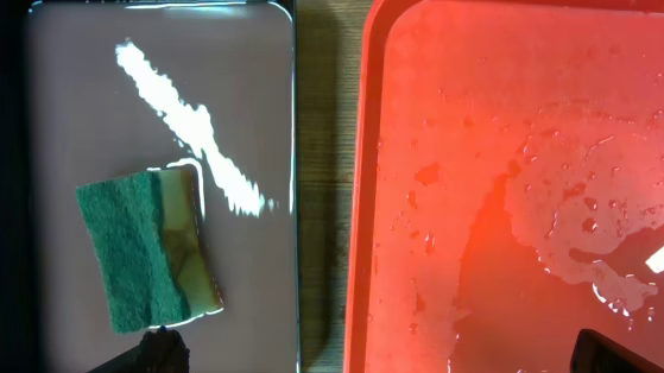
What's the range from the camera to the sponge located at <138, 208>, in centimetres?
21.7 cm
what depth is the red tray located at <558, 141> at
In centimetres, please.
24.1 cm
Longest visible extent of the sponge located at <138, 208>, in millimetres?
87 mm
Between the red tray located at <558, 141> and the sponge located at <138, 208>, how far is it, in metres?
0.254 m
